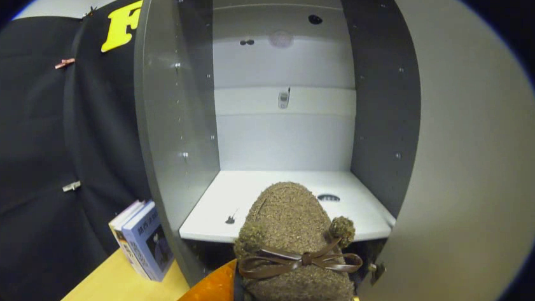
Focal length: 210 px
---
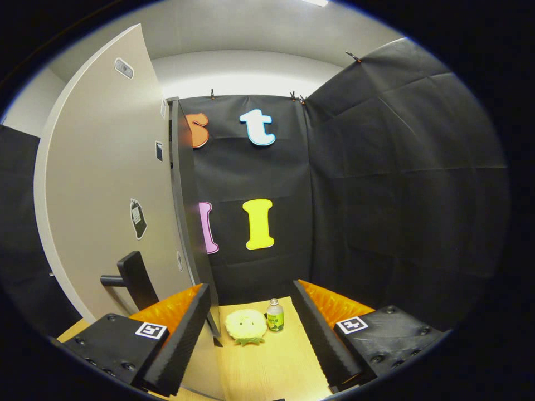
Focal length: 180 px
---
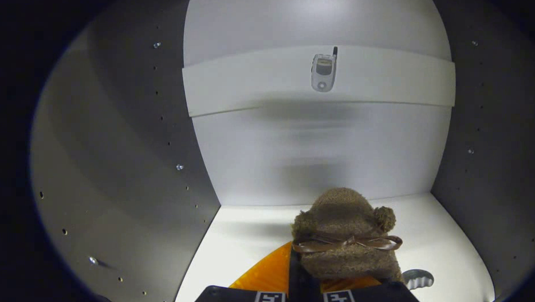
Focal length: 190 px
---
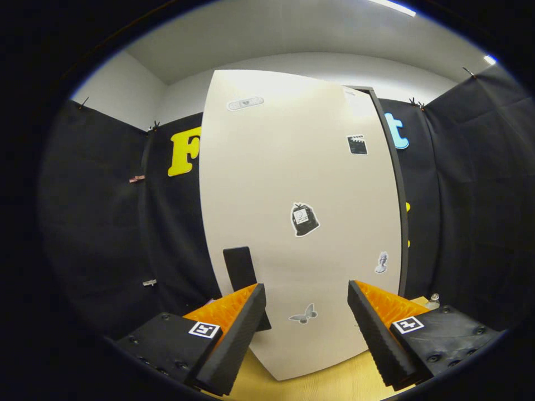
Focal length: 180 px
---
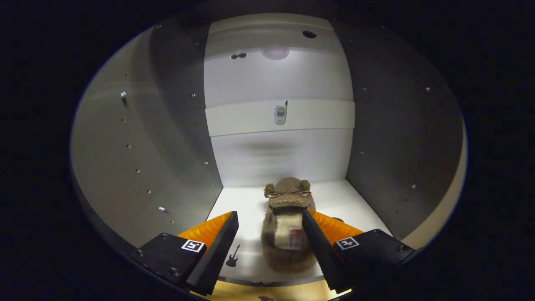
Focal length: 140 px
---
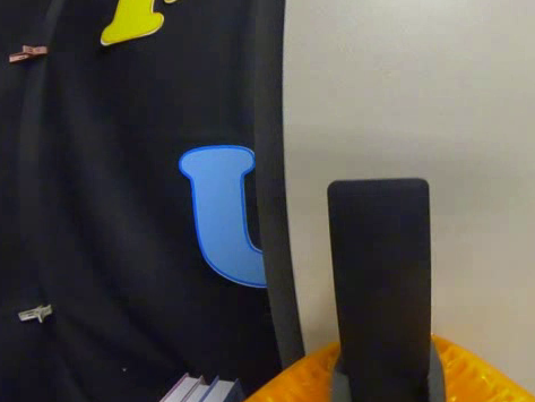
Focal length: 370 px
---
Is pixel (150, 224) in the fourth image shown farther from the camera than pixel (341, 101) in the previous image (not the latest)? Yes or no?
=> yes
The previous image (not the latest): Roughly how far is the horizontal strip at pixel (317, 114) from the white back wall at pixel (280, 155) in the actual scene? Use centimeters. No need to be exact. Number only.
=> 14
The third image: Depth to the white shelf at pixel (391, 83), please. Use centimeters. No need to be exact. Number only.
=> 16
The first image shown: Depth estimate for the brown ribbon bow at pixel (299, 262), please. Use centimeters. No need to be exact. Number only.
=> 10
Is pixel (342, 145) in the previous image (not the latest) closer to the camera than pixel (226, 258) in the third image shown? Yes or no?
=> no
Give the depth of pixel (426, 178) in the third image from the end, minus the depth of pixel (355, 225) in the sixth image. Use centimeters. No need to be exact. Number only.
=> 64
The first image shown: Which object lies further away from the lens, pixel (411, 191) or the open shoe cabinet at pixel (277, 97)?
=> open shoe cabinet at pixel (277, 97)
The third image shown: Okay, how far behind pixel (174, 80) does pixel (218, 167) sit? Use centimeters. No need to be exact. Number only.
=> 7
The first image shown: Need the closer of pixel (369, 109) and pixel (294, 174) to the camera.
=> pixel (369, 109)
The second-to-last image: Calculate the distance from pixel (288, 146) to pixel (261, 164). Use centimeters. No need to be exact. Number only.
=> 8
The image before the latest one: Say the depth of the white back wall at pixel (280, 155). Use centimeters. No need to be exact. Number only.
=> 32
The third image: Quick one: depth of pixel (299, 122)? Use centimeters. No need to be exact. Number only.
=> 21
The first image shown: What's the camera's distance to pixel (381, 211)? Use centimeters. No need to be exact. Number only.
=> 32
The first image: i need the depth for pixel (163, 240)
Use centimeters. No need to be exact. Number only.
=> 48
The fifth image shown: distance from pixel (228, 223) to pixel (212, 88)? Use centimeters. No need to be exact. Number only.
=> 30
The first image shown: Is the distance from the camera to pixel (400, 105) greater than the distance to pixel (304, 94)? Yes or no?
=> no
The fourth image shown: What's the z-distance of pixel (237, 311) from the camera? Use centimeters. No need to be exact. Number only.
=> 10
